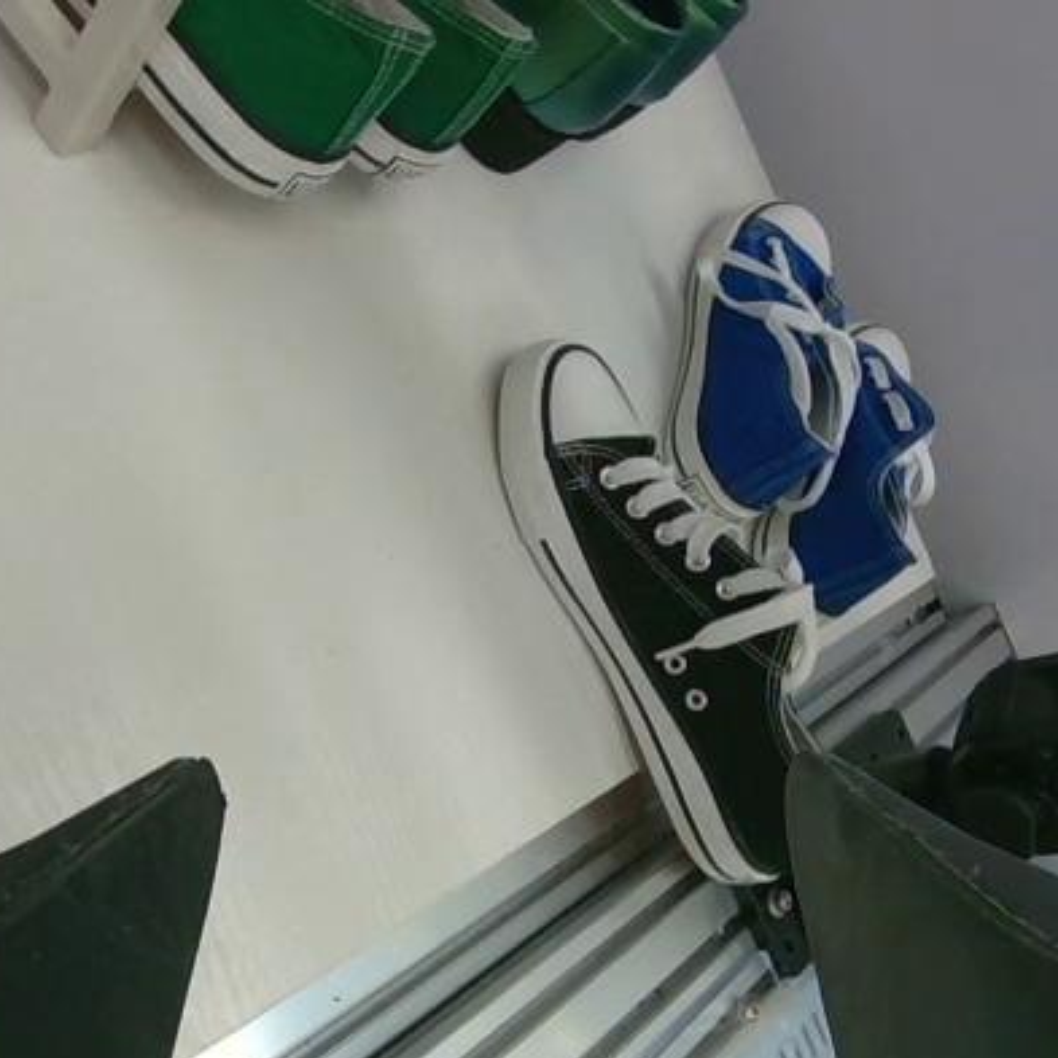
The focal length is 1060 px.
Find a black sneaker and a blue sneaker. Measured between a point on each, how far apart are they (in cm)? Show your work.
Black sneaker: at (698, 631), depth ≈ 43.1 cm
Blue sneaker: at (763, 405), depth ≈ 51.5 cm
Gap across the image ≈ 12.2 cm
Depth gap = 51.5 − 43.1 = 8.4 cm
Distance = √(gap across the image² + depth gap²) = √(12.2² + 8.4²) = 14.8 cm
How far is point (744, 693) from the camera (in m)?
0.426
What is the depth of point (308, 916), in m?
0.342
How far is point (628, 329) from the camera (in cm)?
55.6
